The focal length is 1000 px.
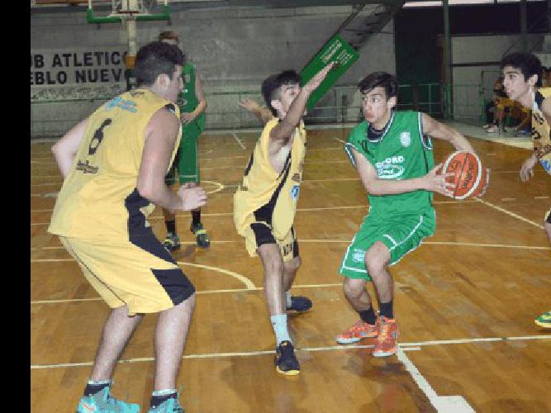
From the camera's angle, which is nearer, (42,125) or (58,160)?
(58,160)

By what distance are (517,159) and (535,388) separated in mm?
11432

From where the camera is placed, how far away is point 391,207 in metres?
5.32

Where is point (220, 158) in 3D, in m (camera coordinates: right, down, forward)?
(-0.99, -0.86, 18.03)

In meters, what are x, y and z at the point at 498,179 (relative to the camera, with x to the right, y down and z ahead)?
(2.95, -0.36, 13.18)

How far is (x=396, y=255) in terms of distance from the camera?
510 centimetres

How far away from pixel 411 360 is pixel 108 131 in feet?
6.76

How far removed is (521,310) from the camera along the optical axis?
237 inches

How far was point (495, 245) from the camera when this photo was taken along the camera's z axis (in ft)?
27.5

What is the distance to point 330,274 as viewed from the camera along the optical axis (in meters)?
7.43

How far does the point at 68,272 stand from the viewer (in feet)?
26.0

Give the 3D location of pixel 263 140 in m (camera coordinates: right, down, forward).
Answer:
(-0.06, -0.34, 5.27)

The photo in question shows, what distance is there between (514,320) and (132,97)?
2904mm

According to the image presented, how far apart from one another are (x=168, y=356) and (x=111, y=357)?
28 centimetres

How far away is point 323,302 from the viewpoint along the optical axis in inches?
256

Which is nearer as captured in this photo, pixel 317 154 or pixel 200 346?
pixel 200 346

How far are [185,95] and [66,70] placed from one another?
17.1 metres

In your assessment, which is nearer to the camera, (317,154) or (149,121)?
(149,121)

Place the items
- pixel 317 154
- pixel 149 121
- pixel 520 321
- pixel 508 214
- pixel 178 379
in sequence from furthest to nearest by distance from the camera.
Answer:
pixel 317 154
pixel 508 214
pixel 520 321
pixel 178 379
pixel 149 121

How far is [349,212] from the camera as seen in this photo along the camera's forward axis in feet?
35.5

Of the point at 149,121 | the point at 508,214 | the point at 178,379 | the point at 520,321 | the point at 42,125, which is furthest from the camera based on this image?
the point at 42,125

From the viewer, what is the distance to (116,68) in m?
25.5

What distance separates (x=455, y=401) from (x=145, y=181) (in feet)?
5.56
